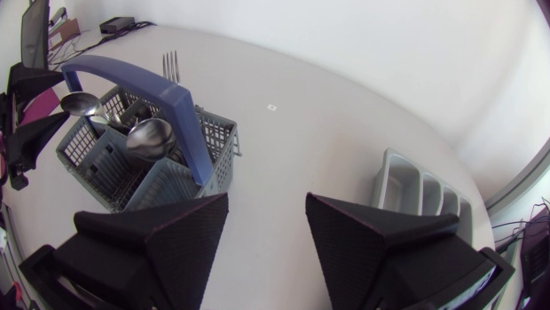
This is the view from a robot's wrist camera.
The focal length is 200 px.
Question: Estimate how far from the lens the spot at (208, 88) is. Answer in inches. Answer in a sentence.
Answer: The range from the camera to the spot at (208, 88) is 17.0 inches.

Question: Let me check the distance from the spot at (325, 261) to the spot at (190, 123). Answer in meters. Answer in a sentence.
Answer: A straight line from the spot at (325, 261) to the spot at (190, 123) would be 0.113 meters long.

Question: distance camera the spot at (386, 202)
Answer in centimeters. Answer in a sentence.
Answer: The estimated depth of the spot at (386, 202) from the camera is 32.3 centimeters.

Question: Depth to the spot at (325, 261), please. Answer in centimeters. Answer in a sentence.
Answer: Seen from the camera, the spot at (325, 261) lies at a depth of 9.1 centimeters.

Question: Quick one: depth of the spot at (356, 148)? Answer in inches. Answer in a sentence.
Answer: The spot at (356, 148) lies at roughly 15.5 inches from the camera.

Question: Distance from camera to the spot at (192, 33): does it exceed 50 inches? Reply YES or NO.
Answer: NO.

